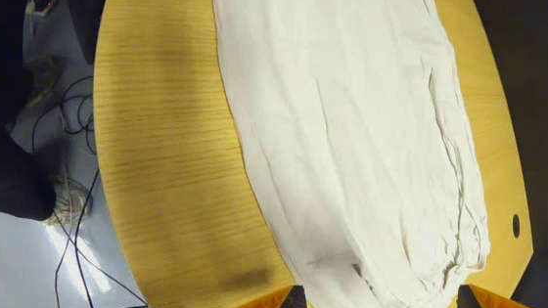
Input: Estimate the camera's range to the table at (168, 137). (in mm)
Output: around 175 millimeters
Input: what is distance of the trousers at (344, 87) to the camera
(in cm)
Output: around 25.1 centimeters
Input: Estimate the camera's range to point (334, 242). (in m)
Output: around 0.219 meters
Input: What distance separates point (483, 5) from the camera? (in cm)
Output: around 56.5 centimeters
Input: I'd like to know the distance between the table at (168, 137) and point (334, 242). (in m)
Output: around 0.140 meters
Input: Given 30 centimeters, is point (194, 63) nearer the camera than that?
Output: yes
